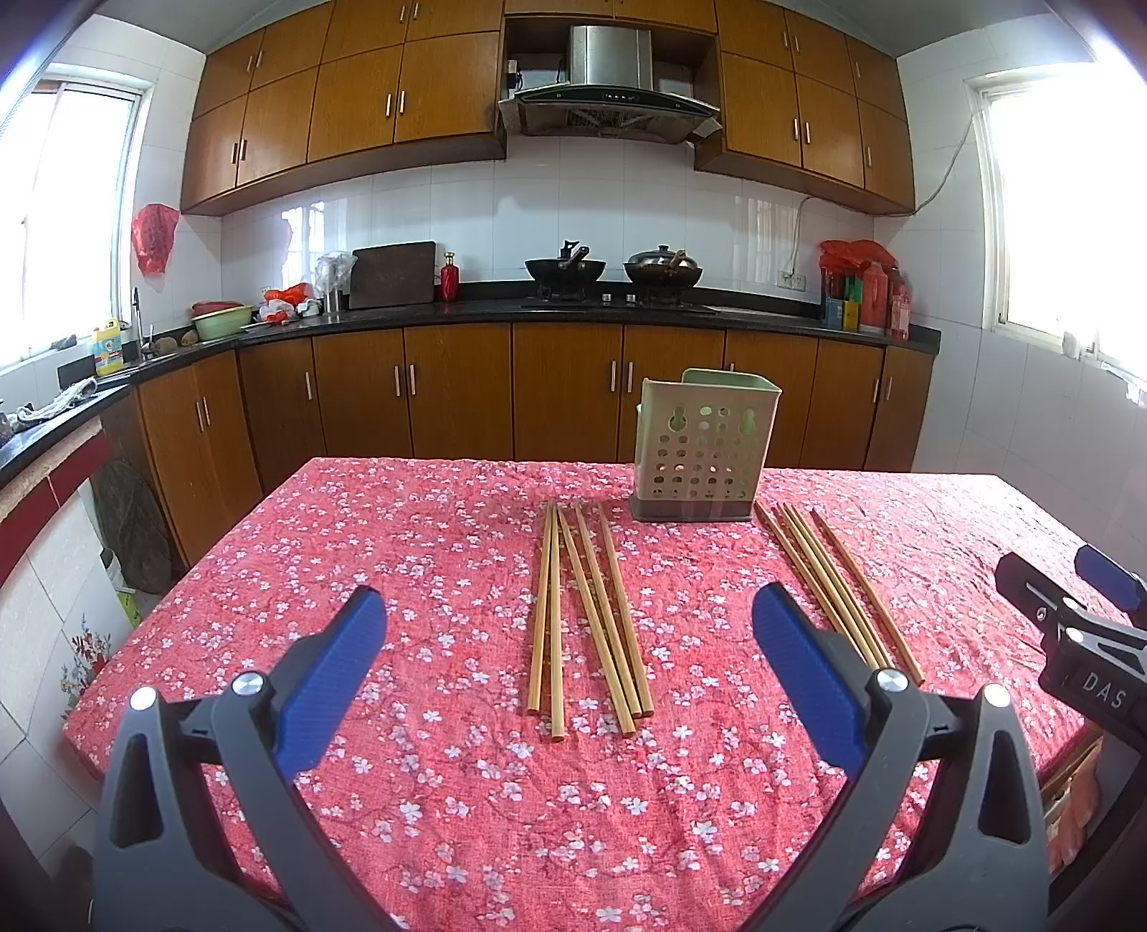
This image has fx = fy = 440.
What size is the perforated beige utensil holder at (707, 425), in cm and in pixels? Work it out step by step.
True size ≈ 15.7 cm
Edges: (699, 520), (711, 370)
Size in the image = √((711 - 699)² + (520 - 370)²) = 150 px
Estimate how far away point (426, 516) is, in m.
0.44
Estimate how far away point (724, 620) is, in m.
0.30
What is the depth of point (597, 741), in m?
0.21
